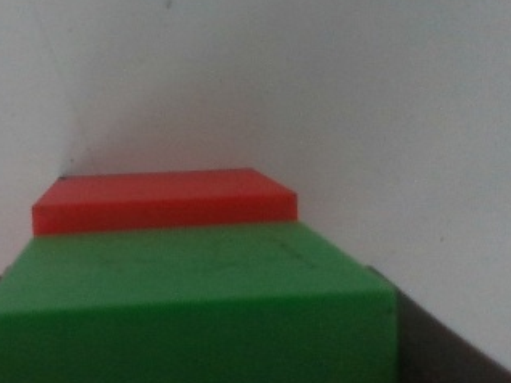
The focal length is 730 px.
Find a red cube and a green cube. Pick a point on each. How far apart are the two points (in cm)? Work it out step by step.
Red cube: pixel (166, 198), depth: about 15.2 cm
Green cube: pixel (190, 324), depth: about 8.6 cm
Gap in the image plane: about 1.0 cm
Depth gap = 15.2 - 8.6 = 6.6 cm
Distance = sqrt(gap in the image plane^2 + depth gap^2) = sqrt(1.0^2 + 6.6^2) = 6.7 cm
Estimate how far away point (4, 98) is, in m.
0.18
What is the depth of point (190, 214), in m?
0.15
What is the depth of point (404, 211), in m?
0.18
